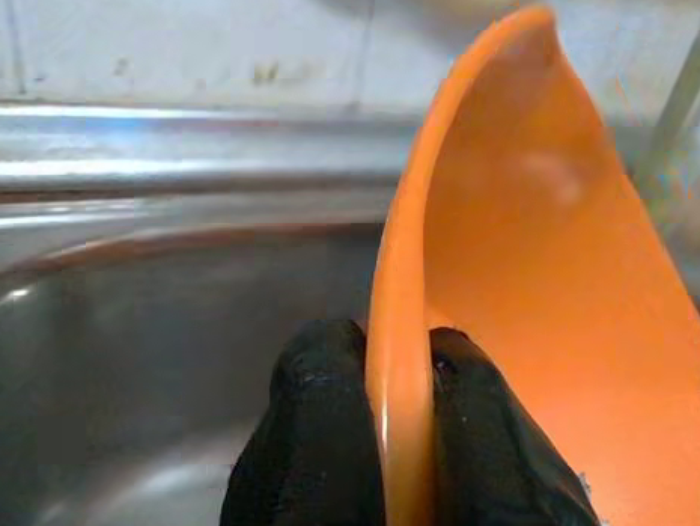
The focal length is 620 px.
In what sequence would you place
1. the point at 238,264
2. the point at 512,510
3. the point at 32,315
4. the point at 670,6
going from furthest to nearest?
the point at 670,6 > the point at 238,264 > the point at 32,315 > the point at 512,510

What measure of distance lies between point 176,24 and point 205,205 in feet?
0.317

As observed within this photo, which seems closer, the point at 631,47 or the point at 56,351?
the point at 56,351

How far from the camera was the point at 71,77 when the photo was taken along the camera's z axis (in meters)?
0.310

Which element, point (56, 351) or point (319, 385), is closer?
point (319, 385)

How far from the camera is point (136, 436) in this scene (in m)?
0.298

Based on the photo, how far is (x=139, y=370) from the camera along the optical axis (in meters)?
0.284

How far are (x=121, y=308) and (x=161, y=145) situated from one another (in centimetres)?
9.5

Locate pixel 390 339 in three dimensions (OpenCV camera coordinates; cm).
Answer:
(0.5, 0.9, 7.5)

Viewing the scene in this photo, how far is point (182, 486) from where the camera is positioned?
12.64 inches

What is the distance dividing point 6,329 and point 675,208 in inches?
13.73

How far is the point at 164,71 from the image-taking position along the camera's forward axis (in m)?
0.326

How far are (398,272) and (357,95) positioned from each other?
1.017ft

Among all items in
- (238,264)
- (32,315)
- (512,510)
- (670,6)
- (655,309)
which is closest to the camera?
(512,510)

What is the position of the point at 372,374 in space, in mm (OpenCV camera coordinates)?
(3, 13, 73)

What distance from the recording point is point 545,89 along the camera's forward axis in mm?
148

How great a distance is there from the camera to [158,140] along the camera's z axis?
1.045ft

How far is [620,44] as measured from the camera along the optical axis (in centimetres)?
42.9

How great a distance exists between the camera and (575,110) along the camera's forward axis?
0.515ft

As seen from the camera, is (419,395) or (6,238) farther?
(6,238)

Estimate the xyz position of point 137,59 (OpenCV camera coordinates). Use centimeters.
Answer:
(-11.0, -10.5, 31.8)

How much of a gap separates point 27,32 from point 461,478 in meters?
0.315

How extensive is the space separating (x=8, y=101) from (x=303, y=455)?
1.018ft
